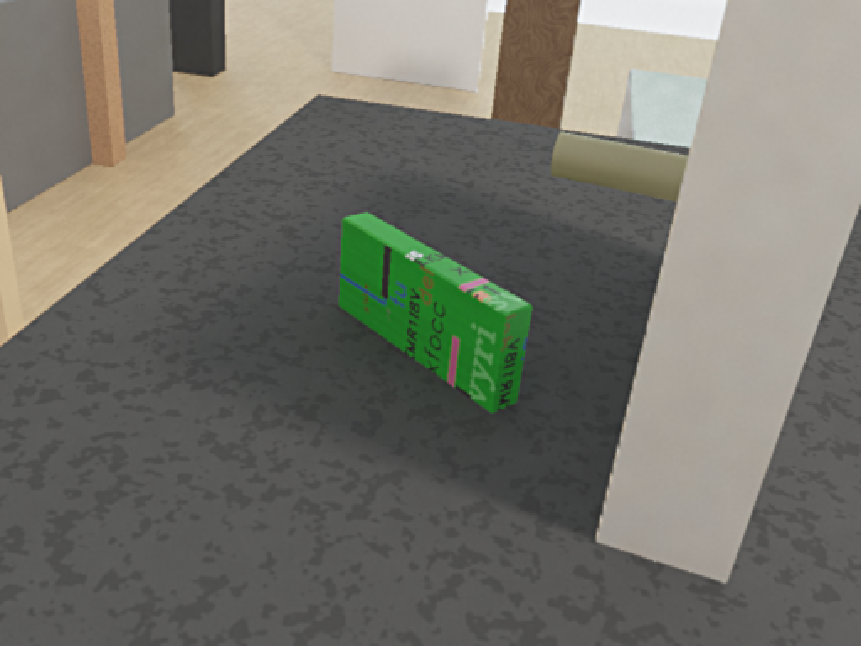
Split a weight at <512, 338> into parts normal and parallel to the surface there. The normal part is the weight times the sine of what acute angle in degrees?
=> ~1°
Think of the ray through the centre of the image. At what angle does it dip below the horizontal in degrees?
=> ~29°
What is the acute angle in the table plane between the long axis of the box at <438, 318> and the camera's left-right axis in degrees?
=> ~49°
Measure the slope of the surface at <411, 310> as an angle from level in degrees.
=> ~90°
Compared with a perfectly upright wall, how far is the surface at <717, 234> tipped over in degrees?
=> ~0°
